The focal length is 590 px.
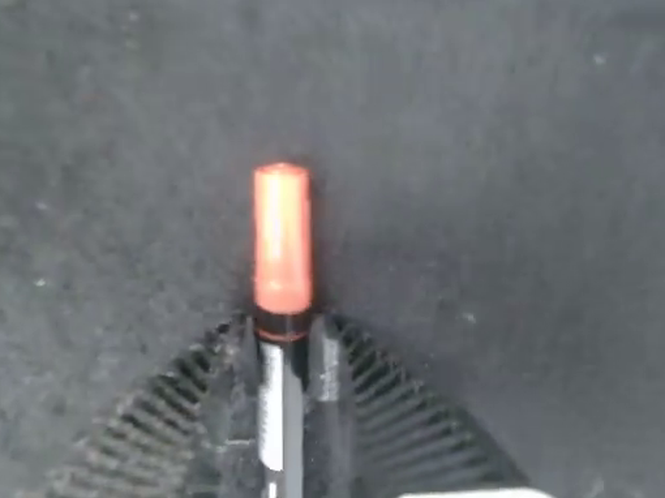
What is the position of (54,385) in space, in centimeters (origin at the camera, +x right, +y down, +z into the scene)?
(-5.6, 2.8, 11.7)

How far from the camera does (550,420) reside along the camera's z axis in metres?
0.132

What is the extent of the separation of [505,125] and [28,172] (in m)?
0.085

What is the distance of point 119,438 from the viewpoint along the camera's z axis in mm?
88

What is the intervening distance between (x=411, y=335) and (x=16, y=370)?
8.0cm

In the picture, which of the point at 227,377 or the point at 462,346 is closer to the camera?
the point at 227,377

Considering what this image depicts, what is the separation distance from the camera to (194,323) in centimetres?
11.6

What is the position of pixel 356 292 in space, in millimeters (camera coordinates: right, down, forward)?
(5, 9, 117)

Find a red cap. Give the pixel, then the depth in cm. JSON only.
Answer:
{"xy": [283, 236], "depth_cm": 10.2}

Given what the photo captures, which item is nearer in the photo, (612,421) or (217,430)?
(217,430)

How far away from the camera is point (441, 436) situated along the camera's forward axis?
0.092 m

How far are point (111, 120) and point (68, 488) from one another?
5.9 centimetres

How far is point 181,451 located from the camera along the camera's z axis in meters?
0.088

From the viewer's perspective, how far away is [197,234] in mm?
110

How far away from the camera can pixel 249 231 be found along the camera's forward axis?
11.0 cm

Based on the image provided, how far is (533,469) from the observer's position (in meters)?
0.136

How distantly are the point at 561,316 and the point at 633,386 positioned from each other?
0.025 m
